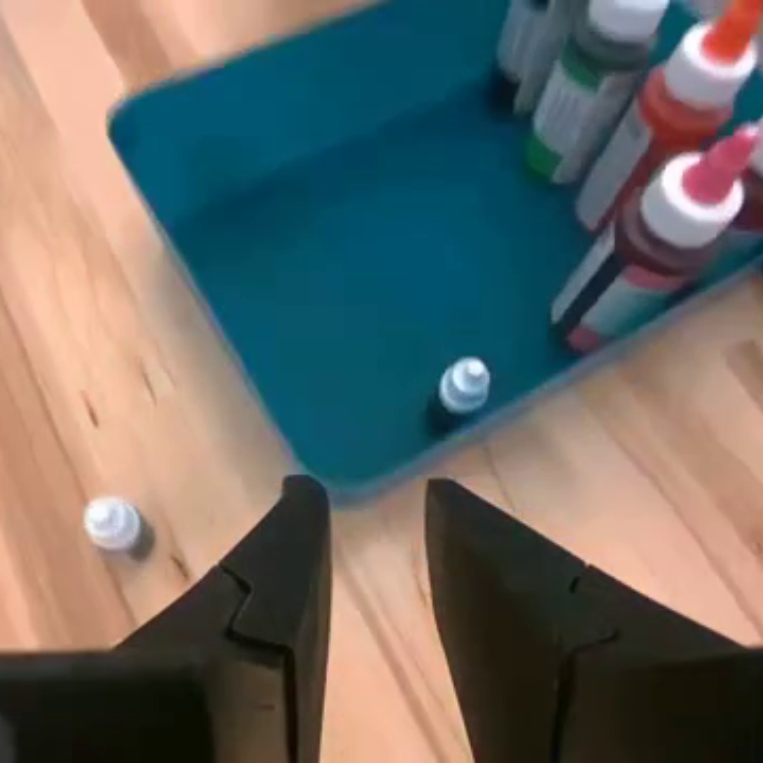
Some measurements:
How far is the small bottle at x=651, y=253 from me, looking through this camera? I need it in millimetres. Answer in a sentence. In camera coordinates, the small bottle at x=651, y=253 has a depth of 238 mm.
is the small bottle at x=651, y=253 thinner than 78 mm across yes
